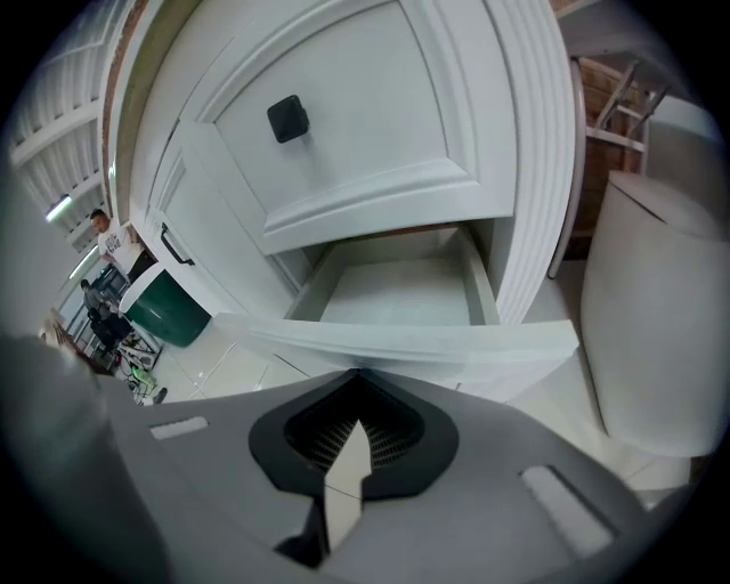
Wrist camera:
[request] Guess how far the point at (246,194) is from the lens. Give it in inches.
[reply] around 6.8 in
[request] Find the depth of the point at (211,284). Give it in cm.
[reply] around 40.9 cm
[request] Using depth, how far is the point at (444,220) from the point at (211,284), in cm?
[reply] around 58.8 cm
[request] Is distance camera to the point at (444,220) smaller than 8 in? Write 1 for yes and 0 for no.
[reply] 1
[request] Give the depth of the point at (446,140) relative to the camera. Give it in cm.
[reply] around 10.0 cm
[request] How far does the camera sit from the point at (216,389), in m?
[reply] around 0.607 m
